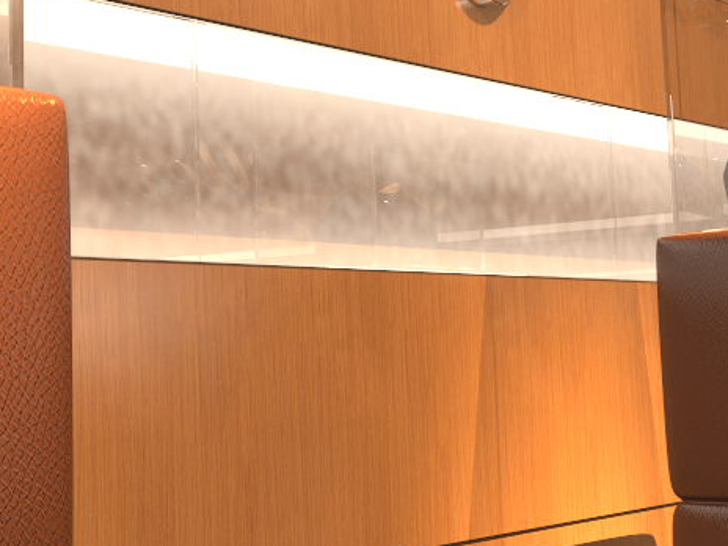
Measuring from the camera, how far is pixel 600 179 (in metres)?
3.13

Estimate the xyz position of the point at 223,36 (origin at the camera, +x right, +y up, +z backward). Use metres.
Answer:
(-0.24, 0.40, -2.32)

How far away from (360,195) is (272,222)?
0.23 metres

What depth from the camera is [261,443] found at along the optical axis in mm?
2315

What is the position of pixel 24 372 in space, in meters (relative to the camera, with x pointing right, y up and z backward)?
(-0.25, -0.07, -1.04)

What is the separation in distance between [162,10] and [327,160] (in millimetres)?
427

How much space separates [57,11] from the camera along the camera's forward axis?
2.08m

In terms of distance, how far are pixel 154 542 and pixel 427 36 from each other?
1132 mm

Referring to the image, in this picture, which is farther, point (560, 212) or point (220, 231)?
point (560, 212)

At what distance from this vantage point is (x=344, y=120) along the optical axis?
252 centimetres

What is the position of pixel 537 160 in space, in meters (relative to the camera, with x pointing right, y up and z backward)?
(0.37, 0.24, -2.96)

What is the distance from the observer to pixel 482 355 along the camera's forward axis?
9.06 feet

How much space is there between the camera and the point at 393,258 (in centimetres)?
260

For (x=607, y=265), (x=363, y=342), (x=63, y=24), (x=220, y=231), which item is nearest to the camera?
(x=63, y=24)

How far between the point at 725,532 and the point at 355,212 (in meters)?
0.87

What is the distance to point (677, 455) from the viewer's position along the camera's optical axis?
2.56 m

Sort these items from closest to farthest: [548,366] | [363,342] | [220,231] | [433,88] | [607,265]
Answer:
[220,231], [363,342], [433,88], [548,366], [607,265]

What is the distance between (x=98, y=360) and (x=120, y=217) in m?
0.22

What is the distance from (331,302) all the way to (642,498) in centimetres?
107

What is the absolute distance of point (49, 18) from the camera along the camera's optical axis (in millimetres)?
2065

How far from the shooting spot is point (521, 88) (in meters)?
2.94

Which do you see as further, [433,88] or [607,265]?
[607,265]
